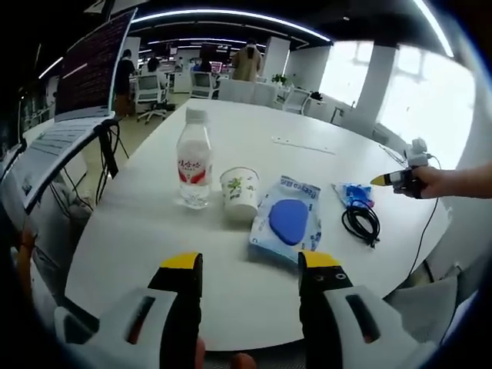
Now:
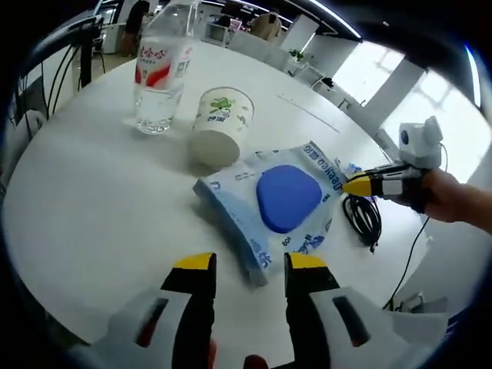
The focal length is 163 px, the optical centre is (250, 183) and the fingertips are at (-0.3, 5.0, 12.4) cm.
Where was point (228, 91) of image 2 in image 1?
[236, 171]
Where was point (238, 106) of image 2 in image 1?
[245, 180]
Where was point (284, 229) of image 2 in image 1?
[297, 242]
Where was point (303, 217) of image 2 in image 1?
[303, 228]
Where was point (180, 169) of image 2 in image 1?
[222, 227]
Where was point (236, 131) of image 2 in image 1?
[249, 198]
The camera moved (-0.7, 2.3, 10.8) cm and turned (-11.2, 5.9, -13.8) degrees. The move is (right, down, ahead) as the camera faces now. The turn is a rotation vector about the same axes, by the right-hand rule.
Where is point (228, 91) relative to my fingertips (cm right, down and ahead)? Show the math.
Same point in image 1: (236, 171)
Lens distortion: too large to triangulate
Depth by eye ≈ 16.0 cm
Right of the camera ≈ -2.4 cm
Down from the camera ≈ -10.2 cm
Offset = (right, down, depth) - fingertips = (-2.4, -10.2, 16.0) - (-0.3, 5.0, 12.4) = (-2.1, -15.2, 3.6) cm
Would closing now pinch that exact spot? no
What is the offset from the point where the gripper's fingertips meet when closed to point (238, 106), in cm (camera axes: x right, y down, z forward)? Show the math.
Same point in image 1: (245, 180)
Lens distortion: too large to triangulate
Depth by eye ≈ 15.9 cm
Right of the camera ≈ -1.3 cm
Down from the camera ≈ -8.2 cm
Offset = (right, down, depth) - fingertips = (-1.3, -8.2, 15.9) - (-0.3, 5.0, 12.4) = (-1.0, -13.2, 3.5) cm
Would closing now pinch that exact spot? no
